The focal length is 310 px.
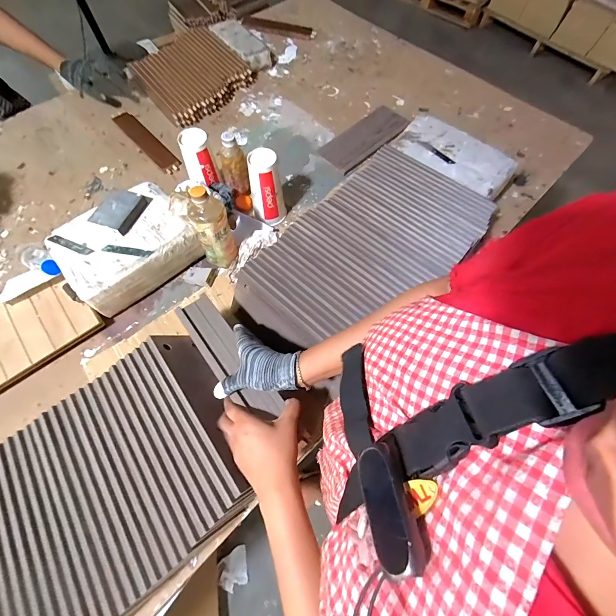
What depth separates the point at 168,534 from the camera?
1.365 ft

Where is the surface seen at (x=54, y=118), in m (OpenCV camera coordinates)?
(-0.765, -0.573, 0.908)

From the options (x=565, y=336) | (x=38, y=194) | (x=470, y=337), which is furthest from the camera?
(x=38, y=194)

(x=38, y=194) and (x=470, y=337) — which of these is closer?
(x=470, y=337)

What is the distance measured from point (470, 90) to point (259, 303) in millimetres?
1023

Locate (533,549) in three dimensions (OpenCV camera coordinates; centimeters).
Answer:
(9.6, 10.3, 13.4)

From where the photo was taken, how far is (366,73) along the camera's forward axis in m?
1.067

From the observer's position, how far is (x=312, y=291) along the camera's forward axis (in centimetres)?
57.1

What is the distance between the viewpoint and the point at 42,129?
890mm

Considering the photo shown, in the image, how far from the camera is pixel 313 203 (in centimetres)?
82.5

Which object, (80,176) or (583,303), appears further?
(80,176)

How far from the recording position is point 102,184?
32.81 inches

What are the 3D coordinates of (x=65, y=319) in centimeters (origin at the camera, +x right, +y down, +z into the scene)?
(-49.9, 2.3, 63.4)

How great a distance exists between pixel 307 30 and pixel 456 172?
96.5 cm

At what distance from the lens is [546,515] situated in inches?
5.31

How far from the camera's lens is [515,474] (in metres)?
0.151

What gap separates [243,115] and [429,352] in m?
1.032

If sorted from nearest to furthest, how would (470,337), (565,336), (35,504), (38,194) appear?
(565,336), (470,337), (35,504), (38,194)

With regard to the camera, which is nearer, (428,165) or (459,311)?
(459,311)

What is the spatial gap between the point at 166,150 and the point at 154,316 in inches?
20.92

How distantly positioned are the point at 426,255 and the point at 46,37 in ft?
8.800

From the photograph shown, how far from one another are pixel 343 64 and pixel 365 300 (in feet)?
3.404

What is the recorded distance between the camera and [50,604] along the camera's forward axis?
0.396m
